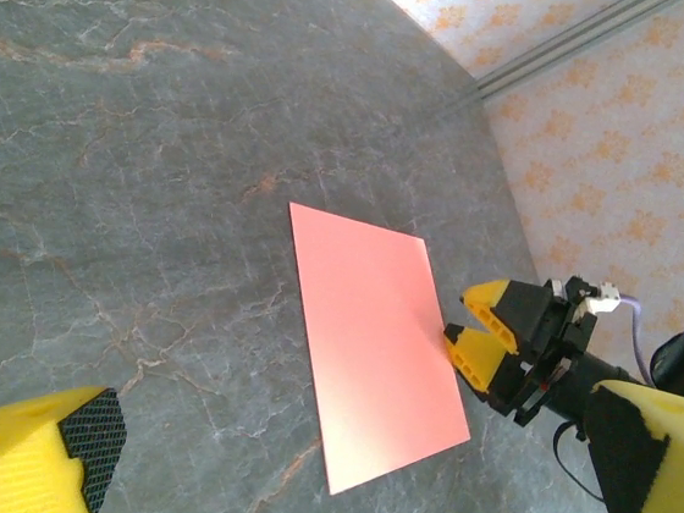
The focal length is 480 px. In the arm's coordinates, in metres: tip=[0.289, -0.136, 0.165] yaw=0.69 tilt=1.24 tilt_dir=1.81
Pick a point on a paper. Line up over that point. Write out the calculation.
Paper: pixel (387, 393)
Where the gripper would land: (28, 468)
Error right in the image ≈ 0.226 m
Error up in the image ≈ 0.069 m
Image right, in the arm's axes = (cos(yaw), sin(yaw)) = (cos(0.69), sin(0.69)) = (0.771, 0.637)
Image up, in the arm's axes = (-sin(yaw), cos(yaw)) = (-0.637, 0.771)
Move = error right · image right + error up · image up = 0.226 · (0.771, 0.637) + 0.069 · (-0.637, 0.771) = (0.130, 0.197) m
Target = tip + move = (0.289, -0.136) + (0.130, 0.197) = (0.419, 0.061) m
Distance to move = √(0.130² + 0.197²) = 0.236 m
Lined up before moving (within 0.02 m)? 0.236 ≥ 0.02, so no
